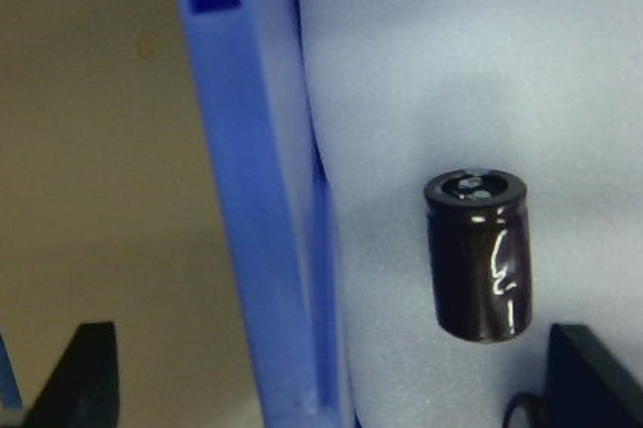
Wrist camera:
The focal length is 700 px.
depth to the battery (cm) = 20
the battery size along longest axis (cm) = 5
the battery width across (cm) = 3
